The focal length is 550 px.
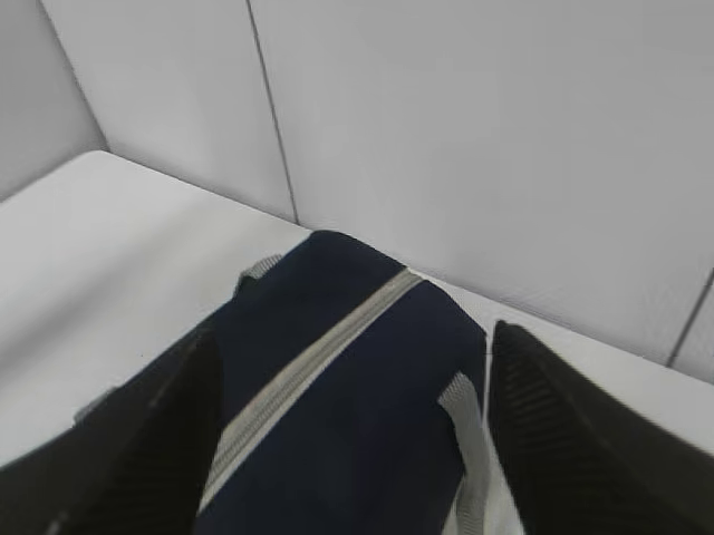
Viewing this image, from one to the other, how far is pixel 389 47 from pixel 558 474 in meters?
0.398

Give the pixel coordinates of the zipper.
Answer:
(314, 357)

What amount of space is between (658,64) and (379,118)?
226 millimetres

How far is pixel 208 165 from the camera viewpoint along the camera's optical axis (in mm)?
723

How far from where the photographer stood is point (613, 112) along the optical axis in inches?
14.05

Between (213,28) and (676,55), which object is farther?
(213,28)

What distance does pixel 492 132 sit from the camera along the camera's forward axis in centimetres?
42.2

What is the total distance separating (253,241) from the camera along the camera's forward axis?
0.645 m

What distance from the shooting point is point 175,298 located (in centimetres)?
59.1

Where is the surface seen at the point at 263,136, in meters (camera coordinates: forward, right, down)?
(0.606, -0.106, -0.123)

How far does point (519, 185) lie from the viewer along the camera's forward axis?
0.437 m

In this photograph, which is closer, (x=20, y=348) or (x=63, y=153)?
(x=20, y=348)

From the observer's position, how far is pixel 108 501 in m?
0.067

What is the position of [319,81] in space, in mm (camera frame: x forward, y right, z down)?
(504, -37, -152)

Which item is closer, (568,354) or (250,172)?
(568,354)

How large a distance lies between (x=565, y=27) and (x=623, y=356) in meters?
0.277

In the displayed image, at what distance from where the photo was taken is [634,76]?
33.6 cm

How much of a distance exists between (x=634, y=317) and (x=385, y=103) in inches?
10.69
